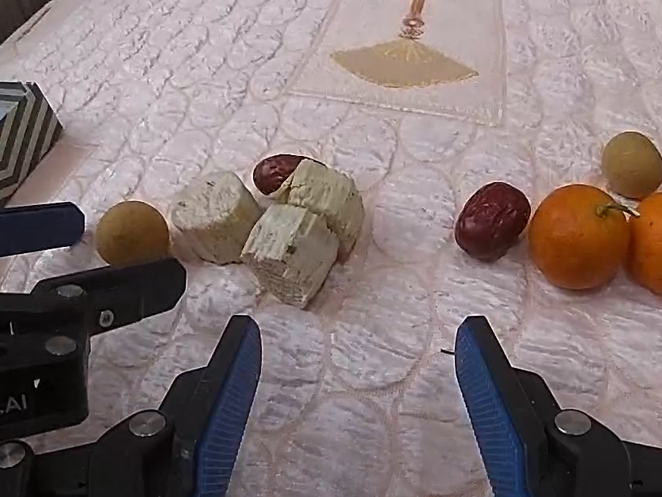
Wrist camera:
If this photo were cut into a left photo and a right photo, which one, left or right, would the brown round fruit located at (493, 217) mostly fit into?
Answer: Right.
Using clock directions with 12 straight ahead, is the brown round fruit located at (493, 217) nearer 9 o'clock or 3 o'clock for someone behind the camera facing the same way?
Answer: 3 o'clock.
